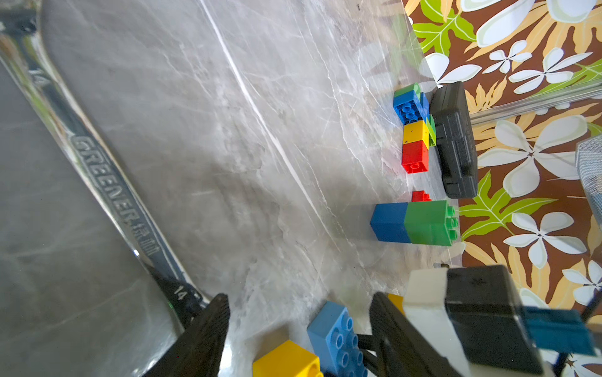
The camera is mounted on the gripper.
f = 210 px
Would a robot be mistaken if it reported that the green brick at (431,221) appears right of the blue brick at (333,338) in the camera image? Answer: no
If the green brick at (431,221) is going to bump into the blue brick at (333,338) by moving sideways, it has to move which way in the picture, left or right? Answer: left
